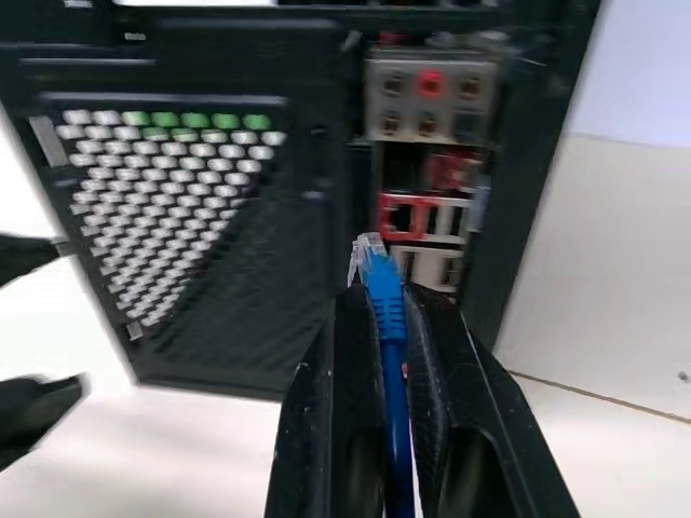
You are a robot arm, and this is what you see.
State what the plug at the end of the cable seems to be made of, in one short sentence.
It seems to be made of clear plastic.
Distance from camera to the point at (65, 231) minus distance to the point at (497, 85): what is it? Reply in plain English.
In this image, the point at (65, 231) is behind the point at (497, 85) by roughly 53 mm.
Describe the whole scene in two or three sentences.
A gripper with dark fingers holds a blue cable with a clear plug at its end, pointed toward the back of a black computer case. The case has a perforated vent on the left and a panel of ports on the right, some of them red. The surroundings are mostly white, and two dark, blurry shapes poke in at the left edge.
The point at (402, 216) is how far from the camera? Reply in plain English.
The scene depth at the point at (402, 216) is 155 mm.
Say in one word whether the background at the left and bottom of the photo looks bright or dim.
Bright
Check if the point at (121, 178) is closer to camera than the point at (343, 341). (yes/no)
No
